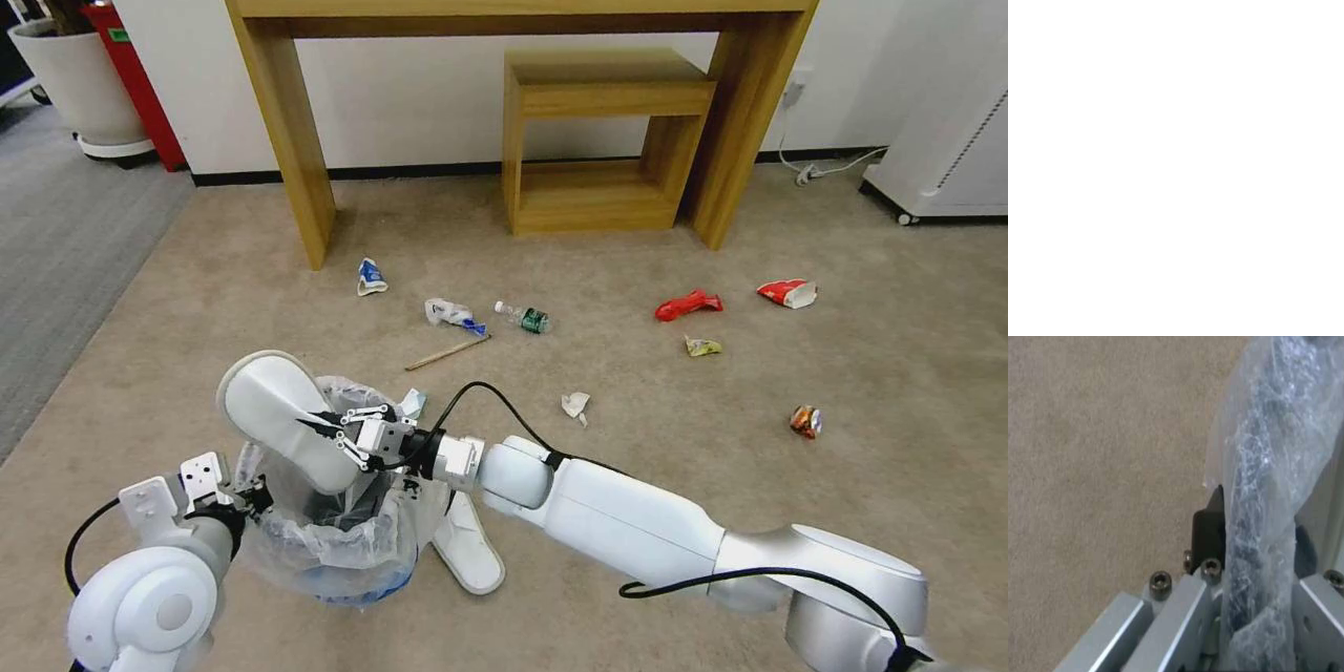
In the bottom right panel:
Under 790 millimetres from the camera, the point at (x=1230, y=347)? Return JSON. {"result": true}
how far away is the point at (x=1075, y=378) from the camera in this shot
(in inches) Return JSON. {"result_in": 21.4}
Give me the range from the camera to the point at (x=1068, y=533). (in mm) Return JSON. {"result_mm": 439}
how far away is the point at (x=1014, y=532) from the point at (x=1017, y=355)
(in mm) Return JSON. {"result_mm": 294}
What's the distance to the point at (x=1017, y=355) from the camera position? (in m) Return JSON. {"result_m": 0.550}
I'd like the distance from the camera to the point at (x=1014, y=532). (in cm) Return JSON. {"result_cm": 42.9}
